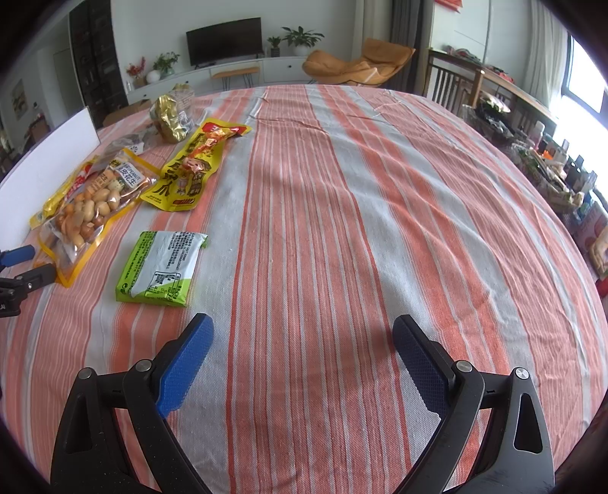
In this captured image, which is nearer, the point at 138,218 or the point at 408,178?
the point at 138,218

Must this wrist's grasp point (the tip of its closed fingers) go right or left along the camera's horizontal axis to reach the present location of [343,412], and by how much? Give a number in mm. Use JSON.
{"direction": "right", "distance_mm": 18}

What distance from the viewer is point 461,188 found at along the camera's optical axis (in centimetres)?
19.1

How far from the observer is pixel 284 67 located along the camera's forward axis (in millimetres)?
1946

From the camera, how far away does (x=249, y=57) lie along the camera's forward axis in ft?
6.345

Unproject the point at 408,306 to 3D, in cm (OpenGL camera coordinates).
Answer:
(5.9, -3.1, -11.8)

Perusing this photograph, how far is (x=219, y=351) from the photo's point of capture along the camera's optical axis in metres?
0.106

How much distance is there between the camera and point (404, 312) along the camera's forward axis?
11.6cm

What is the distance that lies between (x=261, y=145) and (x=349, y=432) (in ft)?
0.834

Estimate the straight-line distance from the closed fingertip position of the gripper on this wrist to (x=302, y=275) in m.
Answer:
0.024

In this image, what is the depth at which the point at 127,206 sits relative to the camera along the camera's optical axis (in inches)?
6.90

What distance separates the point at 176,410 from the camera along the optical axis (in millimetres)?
84

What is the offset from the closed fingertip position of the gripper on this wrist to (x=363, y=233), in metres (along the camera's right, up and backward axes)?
(0.040, 0.049, -0.024)

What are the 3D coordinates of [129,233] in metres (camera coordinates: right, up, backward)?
(-0.144, 0.016, -0.158)

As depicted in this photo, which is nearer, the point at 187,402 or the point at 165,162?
the point at 187,402

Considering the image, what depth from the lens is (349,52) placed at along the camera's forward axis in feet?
6.234

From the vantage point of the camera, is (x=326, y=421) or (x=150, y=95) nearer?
(x=326, y=421)

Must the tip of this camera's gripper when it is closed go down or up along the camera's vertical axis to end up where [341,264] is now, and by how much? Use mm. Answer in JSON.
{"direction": "up", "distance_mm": 29}

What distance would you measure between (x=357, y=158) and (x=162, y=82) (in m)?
3.042

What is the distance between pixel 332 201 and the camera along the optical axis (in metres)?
0.171

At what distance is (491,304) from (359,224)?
0.110 m

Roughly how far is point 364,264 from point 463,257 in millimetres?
79

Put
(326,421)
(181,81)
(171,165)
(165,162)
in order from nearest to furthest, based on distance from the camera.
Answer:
(326,421) → (171,165) → (165,162) → (181,81)

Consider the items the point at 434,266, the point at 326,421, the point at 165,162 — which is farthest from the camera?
the point at 165,162

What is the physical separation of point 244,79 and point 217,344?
109.04 inches

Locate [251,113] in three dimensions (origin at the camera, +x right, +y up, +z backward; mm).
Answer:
(-74, 206, -303)
